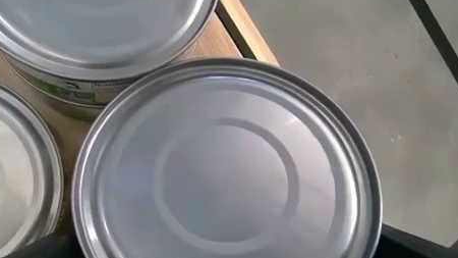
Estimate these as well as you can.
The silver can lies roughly 18 mm from the fingertips.
